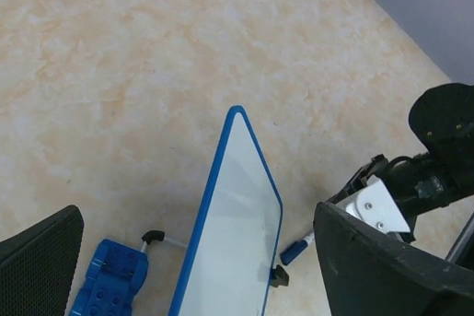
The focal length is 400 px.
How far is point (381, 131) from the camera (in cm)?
61.8
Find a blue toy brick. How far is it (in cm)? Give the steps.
Position in the image: (108, 289)
Edge pixels: (83, 283), (132, 302)
Size in pixels = sqrt((132 - 83)**2 + (302 - 283)**2) = 53 px
True size ~ 5.1 cm
Depth = focal length * true size / size in pixels = 400 * 5.1 / 53 = 38.5 cm
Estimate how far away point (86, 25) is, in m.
0.52
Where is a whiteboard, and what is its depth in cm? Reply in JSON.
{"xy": [224, 262], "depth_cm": 31.1}
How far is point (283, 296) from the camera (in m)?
0.47
